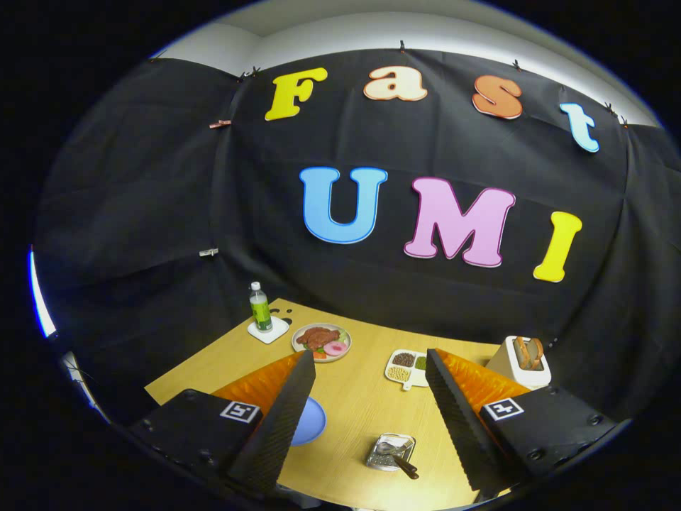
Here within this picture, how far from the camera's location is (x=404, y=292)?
821 millimetres

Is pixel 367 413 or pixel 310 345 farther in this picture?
pixel 310 345

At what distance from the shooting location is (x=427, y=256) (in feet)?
2.450

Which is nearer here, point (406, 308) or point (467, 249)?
point (467, 249)

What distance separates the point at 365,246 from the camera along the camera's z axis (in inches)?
32.66

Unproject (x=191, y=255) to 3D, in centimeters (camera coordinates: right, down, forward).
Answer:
(-74.9, -1.1, 98.7)

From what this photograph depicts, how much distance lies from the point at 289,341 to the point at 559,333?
1.117 metres

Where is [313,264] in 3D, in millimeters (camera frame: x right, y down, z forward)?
(-112, 41, 945)

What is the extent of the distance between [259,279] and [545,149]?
1.379m

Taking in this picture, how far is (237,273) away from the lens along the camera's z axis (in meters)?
1.138

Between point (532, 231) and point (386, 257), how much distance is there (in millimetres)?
536

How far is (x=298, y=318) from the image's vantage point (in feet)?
3.077

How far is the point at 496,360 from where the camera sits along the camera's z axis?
1.531ft

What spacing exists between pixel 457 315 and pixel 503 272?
9.88 inches

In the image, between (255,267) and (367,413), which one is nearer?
(367,413)

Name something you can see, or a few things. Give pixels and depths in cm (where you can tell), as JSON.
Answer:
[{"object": "blue plate", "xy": [308, 420], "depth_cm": 41.6}, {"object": "food plate", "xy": [321, 342], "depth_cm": 73.3}, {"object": "divided dish", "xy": [407, 367], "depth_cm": 59.4}, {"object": "brown-handled utensil", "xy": [405, 465]}, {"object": "bottle", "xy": [259, 307], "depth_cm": 77.1}, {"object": "white toaster", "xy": [531, 379], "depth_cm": 29.5}]

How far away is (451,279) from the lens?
29.08 inches

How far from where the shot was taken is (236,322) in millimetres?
1194
